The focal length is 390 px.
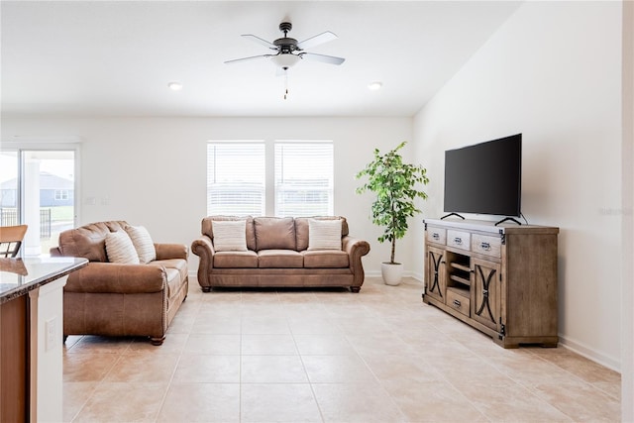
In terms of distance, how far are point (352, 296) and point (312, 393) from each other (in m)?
2.62

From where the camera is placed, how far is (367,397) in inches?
88.3

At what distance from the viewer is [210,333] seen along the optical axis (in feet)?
11.1

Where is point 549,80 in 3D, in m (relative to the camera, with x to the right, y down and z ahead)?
(1.96, -1.11, 3.29)

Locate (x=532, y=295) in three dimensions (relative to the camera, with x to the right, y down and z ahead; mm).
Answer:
(1701, 665, 3072)

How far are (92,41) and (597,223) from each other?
4865mm

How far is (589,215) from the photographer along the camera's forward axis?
2891 mm

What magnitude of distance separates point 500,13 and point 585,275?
2511 millimetres

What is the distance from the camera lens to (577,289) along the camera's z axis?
3.01m

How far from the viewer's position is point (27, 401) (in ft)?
4.34

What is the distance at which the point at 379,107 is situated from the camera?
230 inches

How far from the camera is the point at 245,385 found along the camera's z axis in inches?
93.7

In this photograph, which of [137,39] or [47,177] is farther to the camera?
[47,177]

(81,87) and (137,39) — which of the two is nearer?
(137,39)

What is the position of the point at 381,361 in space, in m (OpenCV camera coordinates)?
(0.47, 1.07, 2.79)

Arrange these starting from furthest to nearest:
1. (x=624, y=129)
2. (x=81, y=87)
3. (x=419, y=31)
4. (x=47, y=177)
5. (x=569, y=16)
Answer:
(x=47, y=177), (x=81, y=87), (x=419, y=31), (x=569, y=16), (x=624, y=129)

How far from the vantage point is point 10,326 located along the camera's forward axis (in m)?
1.24

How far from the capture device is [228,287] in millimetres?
5211

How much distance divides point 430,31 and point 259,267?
3.38 m

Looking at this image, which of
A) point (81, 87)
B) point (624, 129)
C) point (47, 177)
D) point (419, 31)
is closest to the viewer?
point (624, 129)

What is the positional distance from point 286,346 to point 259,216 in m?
3.23

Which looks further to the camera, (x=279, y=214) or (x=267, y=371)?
(x=279, y=214)

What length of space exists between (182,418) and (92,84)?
4.55 metres
